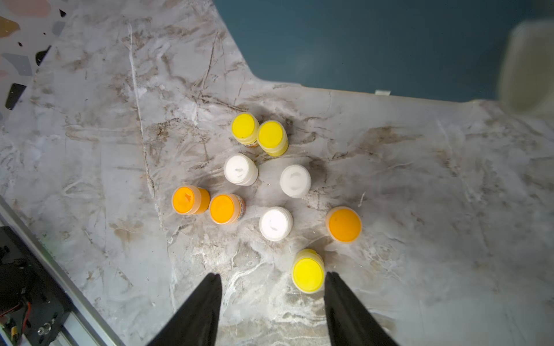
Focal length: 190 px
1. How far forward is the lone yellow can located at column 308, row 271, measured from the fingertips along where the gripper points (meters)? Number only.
0.068
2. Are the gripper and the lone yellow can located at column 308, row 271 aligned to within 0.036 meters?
Nope
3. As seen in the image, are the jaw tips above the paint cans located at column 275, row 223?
Nope
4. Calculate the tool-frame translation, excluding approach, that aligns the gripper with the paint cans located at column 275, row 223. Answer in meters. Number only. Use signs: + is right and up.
0.002, -0.049
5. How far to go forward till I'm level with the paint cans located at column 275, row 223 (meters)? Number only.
0.098
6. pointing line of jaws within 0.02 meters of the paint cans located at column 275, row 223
Nope
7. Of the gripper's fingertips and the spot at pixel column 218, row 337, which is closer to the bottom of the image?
The spot at pixel column 218, row 337
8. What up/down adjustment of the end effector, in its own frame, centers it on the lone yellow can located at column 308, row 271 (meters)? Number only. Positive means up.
-0.080
